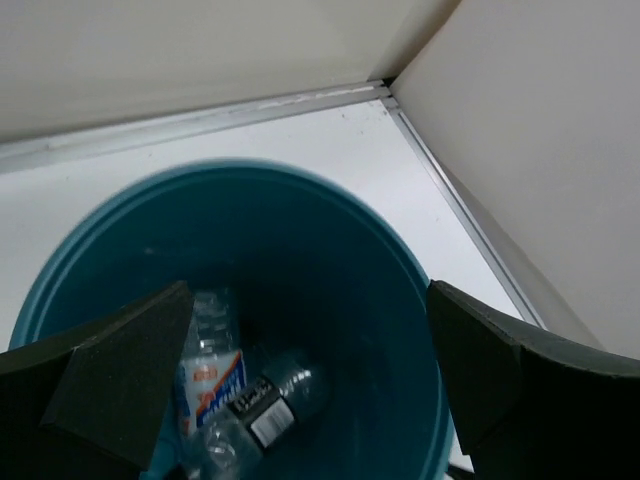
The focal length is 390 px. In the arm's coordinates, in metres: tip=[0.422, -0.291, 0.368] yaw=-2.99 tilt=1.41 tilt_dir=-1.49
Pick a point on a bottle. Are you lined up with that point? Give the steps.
Bottle: at (292, 389)
Spot straight below the gripper: (204, 389)
Offset right in the picture ≈ 0.076 m
Offset up in the picture ≈ 0.001 m
Picture right, in the arm's axes = (cos(yaw), sin(yaw)) = (cos(-2.99), sin(-2.99)) = (-0.989, -0.151)
Picture up, in the arm's axes = (-sin(yaw), cos(yaw)) = (0.151, -0.989)
Move = offset right · picture right + offset up · picture up = 0.076 · (-0.989, -0.151) + 0.001 · (0.151, -0.989) = (-0.075, -0.012) m
Goal = tip + move = (0.422, -0.291) + (-0.075, -0.012) = (0.347, -0.303) m
Length of the move = √((-0.075)² + (-0.012)²) = 0.076 m
Lined up (within 0.02 m)? 0.076 ≥ 0.02, so no
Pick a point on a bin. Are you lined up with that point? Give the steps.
Bin: at (325, 279)
Spot straight below the gripper: (204, 389)
Offset right in the picture ≈ 0.077 m
Offset up in the picture ≈ 0.081 m
Picture right, in the arm's axes = (cos(yaw), sin(yaw)) = (cos(-2.99), sin(-2.99)) = (-0.989, -0.151)
Picture up, in the arm's axes = (-sin(yaw), cos(yaw)) = (0.151, -0.989)
Move = offset right · picture right + offset up · picture up = 0.077 · (-0.989, -0.151) + 0.081 · (0.151, -0.989) = (-0.064, -0.092) m
Goal = tip + move = (0.422, -0.291) + (-0.064, -0.092) = (0.358, -0.383) m
Length of the move = √((-0.064)² + (-0.092)²) = 0.112 m
Lined up (within 0.02 m)? 0.112 ≥ 0.02, so no
